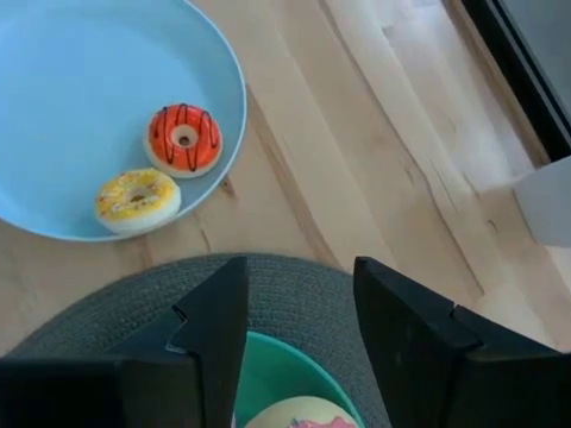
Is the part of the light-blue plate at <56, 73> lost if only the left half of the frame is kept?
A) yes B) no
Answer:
B
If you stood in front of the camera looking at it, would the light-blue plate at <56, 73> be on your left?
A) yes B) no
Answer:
B
